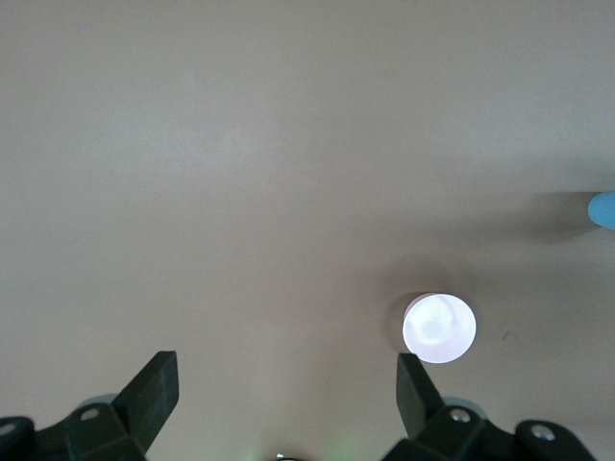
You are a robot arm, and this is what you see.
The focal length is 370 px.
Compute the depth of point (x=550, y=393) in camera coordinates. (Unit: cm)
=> ~66.3 centimeters
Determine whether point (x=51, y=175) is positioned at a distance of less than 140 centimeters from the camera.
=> yep
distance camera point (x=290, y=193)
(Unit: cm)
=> ~61.9 centimeters
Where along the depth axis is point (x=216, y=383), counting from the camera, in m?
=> ~0.672 meters
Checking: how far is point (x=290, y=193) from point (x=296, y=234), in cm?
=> ~7.0 centimeters
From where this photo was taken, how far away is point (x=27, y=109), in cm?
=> ~60.7 centimeters
